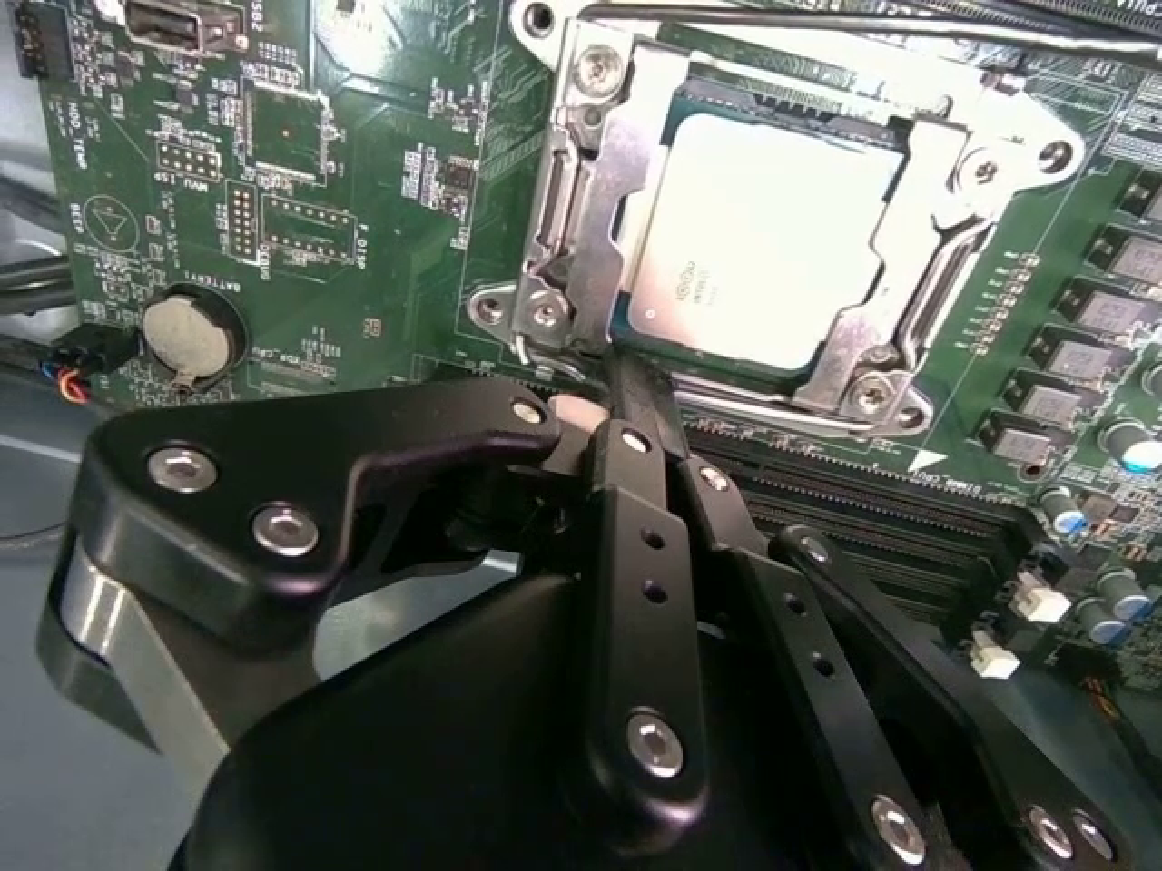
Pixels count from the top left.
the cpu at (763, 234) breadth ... 4.4 cm
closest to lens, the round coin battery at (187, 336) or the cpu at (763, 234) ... the cpu
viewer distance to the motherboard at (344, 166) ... 14.5 cm
